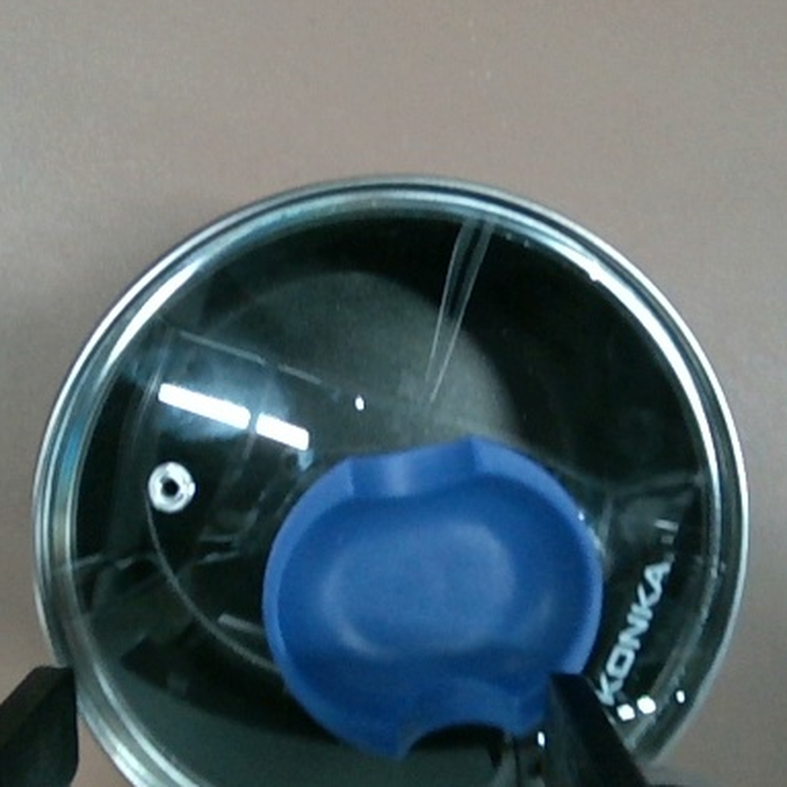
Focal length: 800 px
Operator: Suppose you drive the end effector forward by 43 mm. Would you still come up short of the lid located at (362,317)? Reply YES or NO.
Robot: YES
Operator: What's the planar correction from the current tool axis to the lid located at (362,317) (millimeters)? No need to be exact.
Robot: Move the gripper 10 mm right and 86 mm up.
